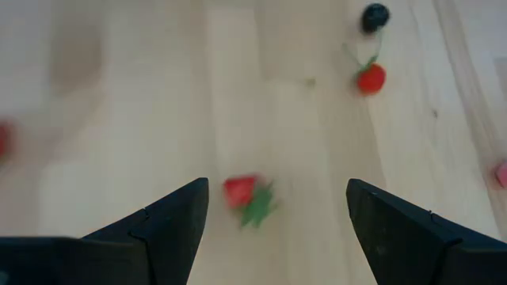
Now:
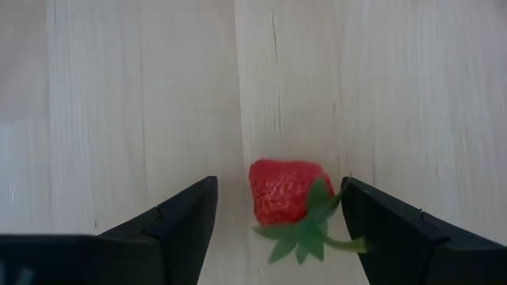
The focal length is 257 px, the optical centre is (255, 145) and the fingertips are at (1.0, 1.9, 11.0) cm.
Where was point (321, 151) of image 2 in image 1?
[267, 170]
